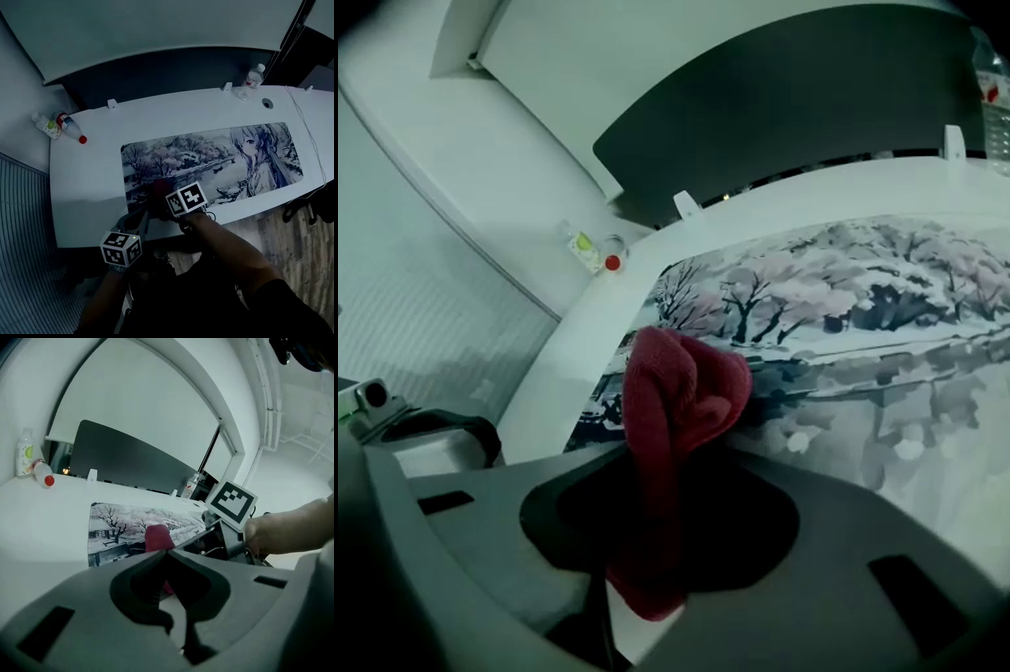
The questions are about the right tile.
farther target (the spot at (x=641, y=165), the cloth @ (x=684, y=382)):
spot at (x=641, y=165)
farther target (the spot at (x=644, y=356), the spot at (x=825, y=310)):
spot at (x=825, y=310)
farther target (the spot at (x=554, y=401), the spot at (x=611, y=168)):
spot at (x=611, y=168)
farther target (the spot at (x=778, y=282), the spot at (x=561, y=186)):
spot at (x=561, y=186)
estimated 3D distance, the cloth @ (x=684, y=382) to the spot at (x=644, y=356) (centimetres):
2.3
